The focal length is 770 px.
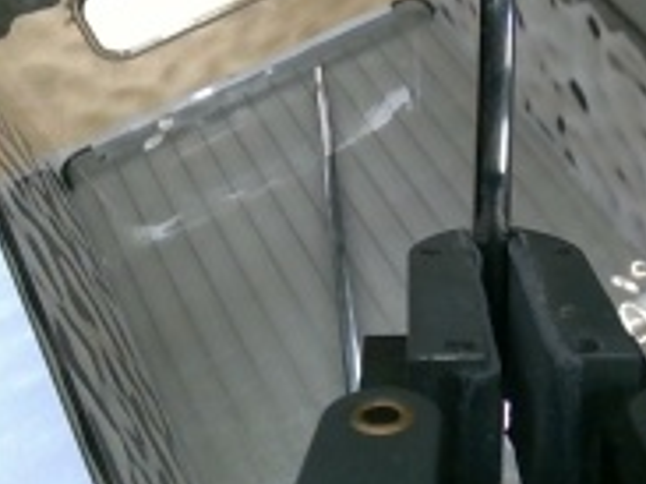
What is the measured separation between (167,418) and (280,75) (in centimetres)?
12.9

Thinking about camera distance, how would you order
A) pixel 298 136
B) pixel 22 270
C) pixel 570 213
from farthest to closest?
1. pixel 298 136
2. pixel 570 213
3. pixel 22 270

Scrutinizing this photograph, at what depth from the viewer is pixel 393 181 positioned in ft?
0.835

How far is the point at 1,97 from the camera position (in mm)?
242

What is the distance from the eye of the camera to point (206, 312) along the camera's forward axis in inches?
9.54

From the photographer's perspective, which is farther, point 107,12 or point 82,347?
point 107,12

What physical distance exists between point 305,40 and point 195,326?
118mm

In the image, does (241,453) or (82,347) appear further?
(241,453)

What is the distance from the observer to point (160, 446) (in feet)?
0.665

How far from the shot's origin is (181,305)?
0.803 ft

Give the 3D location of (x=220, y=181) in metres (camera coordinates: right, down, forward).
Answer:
(-0.033, -0.020, 0.266)

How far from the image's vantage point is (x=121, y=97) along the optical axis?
27.4 cm

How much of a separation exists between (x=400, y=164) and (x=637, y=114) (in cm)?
8.5

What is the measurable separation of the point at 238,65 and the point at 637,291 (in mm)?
162

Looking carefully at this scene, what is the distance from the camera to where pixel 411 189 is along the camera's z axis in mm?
252

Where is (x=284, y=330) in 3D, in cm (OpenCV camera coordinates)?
(-1.1, 2.7, 23.5)

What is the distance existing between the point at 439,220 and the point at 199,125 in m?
0.095

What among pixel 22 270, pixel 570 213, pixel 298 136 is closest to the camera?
pixel 22 270

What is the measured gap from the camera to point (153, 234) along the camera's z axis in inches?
10.24

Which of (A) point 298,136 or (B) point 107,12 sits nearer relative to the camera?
(B) point 107,12

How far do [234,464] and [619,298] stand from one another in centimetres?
12.2

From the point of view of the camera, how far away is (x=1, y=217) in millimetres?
178

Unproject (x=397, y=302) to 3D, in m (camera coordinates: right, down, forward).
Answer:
(0.023, 0.018, 0.234)
